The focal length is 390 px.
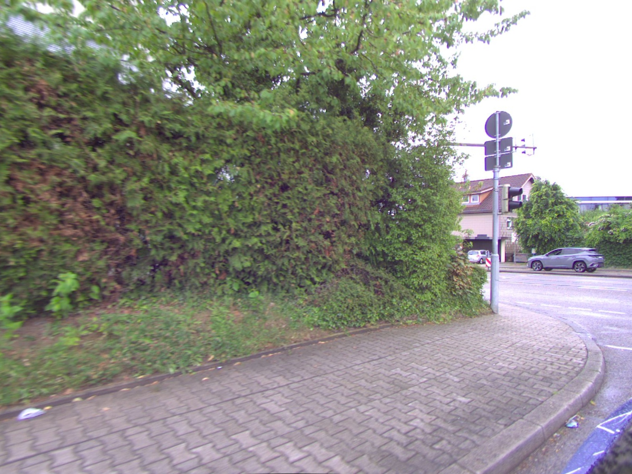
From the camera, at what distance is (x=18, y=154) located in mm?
3280

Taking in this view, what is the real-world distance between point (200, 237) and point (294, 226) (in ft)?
3.93

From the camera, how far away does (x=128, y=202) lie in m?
3.87

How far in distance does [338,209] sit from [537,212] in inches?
1410

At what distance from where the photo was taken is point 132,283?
4800 millimetres

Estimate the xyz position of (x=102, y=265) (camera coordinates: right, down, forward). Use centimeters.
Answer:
(-221, 28, 395)

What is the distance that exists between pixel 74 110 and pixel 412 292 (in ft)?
18.2

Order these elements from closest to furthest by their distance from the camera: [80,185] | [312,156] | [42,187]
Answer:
[42,187]
[80,185]
[312,156]

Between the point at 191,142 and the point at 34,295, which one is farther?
the point at 191,142

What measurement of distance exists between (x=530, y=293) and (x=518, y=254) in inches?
1310

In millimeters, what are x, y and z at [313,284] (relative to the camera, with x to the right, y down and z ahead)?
(-46, 627, 5454)

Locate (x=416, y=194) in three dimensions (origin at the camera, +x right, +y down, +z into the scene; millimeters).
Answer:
(1616, -665, 6434)

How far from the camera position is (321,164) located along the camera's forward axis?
5229 mm

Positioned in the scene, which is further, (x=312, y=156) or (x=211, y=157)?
(x=312, y=156)

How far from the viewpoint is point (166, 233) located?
4.33 metres

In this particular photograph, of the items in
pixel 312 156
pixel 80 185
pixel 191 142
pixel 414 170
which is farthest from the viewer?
pixel 414 170

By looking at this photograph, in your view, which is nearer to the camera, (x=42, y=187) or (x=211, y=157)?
(x=42, y=187)

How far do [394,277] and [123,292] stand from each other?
15.3 feet

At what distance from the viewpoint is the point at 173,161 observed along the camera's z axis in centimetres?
421

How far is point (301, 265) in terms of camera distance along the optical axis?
5.31 metres

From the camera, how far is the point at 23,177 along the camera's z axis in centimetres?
318

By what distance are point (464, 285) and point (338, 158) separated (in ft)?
14.0

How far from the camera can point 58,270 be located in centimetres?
354
